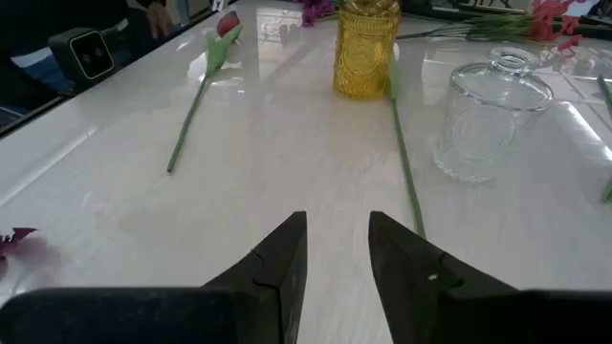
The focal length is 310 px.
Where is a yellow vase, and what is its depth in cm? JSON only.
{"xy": [366, 32], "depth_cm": 31.5}
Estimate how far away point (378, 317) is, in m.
0.176
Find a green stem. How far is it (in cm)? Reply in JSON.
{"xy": [203, 85], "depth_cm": 34.8}
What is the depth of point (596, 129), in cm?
33.0
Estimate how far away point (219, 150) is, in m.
0.272
